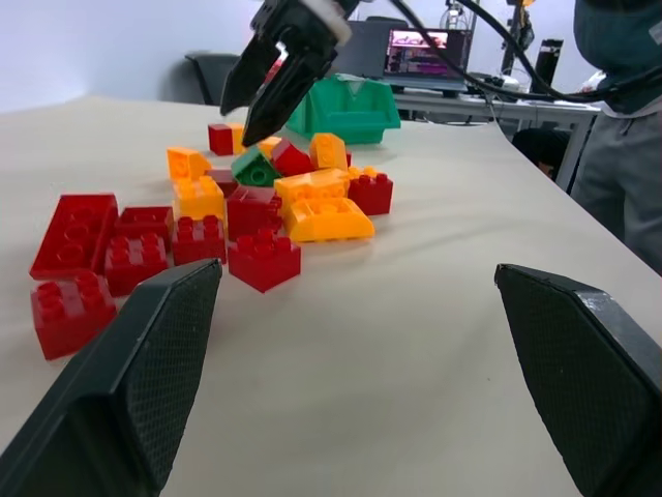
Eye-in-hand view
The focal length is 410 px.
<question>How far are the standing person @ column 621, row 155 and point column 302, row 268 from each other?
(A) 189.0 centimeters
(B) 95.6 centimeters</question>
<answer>B</answer>
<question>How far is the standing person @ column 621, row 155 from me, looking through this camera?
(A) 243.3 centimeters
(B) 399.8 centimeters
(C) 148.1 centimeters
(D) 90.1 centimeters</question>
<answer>D</answer>
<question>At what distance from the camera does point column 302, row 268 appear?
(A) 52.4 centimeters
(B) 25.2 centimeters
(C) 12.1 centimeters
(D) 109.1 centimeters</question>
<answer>B</answer>
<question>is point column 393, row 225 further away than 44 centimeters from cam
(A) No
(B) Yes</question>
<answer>A</answer>
